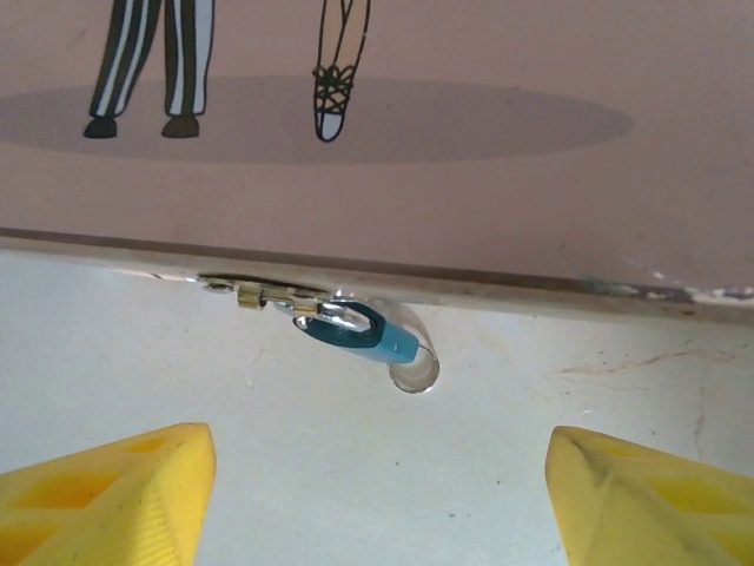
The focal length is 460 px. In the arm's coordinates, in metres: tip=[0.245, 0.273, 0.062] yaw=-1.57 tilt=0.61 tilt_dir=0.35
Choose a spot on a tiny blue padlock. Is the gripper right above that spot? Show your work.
Tiny blue padlock: at (359, 333)
Spot straight below the gripper: (418, 409)
Offset right in the image ≈ -0.006 m
Offset up in the image ≈ 0.023 m
Image right, in the arm's axes = (cos(yaw), sin(yaw)) = (cos(-1.57), sin(-1.57)) = (0.001, -1.000)
Image up, in the arm's axes = (-sin(yaw), cos(yaw)) = (1.000, 0.001)
Move = offset right · image right + offset up · image up = -0.006 · (0.001, -1.000) + 0.023 · (1.000, 0.001) = (0.023, 0.006) m
Goal = tip + move = (0.245, 0.273) + (0.023, 0.006) = (0.268, 0.279) m
Distance to move = √(0.023² + 0.006²) = 0.024 m
Lined up (within 0.02 m)? 0.024 ≥ 0.02, so no
